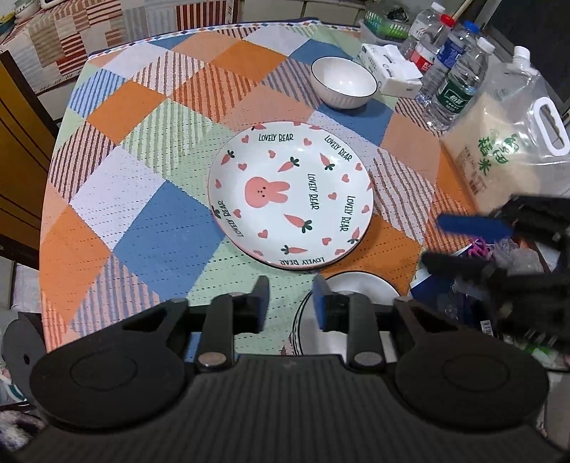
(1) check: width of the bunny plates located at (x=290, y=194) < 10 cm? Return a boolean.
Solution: false
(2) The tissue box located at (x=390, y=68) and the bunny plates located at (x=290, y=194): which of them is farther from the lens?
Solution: the tissue box
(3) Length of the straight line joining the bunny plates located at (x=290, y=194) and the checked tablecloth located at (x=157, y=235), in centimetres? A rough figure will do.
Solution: approx. 18 cm
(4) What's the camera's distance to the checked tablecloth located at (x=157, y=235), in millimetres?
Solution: approx. 307 mm
